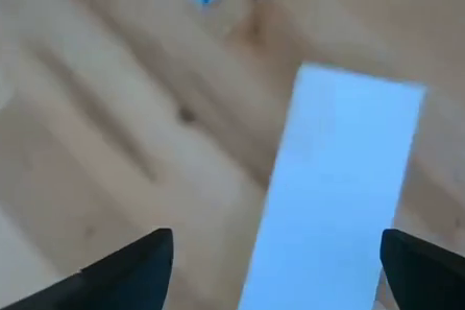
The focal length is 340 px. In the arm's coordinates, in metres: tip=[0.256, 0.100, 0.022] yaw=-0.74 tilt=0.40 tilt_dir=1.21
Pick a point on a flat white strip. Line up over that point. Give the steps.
Flat white strip: pixel (336, 210)
Spot straight below the gripper: (287, 234)
Gap right in the image ~ 0.020 m
Gap up in the image ~ 0.010 m
Image right, in the arm's axes = (cos(yaw), sin(yaw)) = (cos(-0.74), sin(-0.74)) = (0.738, -0.674)
Image up, in the arm's axes = (-sin(yaw), cos(yaw)) = (0.674, 0.738)
Move = gap right * image right + gap up * image up = 0.020 * (0.738, -0.674) + 0.010 * (0.674, 0.738) = (0.022, -0.006) m
Goal = tip + move = (0.256, 0.100) + (0.022, -0.006) = (0.278, 0.094) m
Length of the move = sqrt(0.022**2 + (-0.006)**2) = 0.023 m
Lined up before moving (within 0.02 m)? 0.023 >= 0.02, so no
